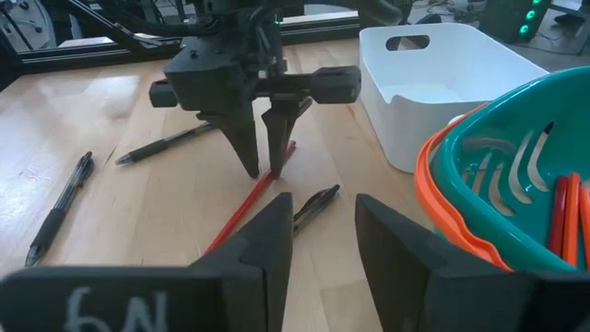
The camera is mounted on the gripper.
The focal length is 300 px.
Input: A puck slides from the white plastic bin at (442,77) horizontally toward the right border of the image. Will it go over the image's central vertical line?
Output: no
Input: To centre the teal slotted basket at (498,197) in the photo, should the teal slotted basket at (498,197) be slid left or right, as seen from the camera?
Output: left
Input: Would turning the camera right swing it away from or toward the teal slotted basket at (498,197)?
Output: toward
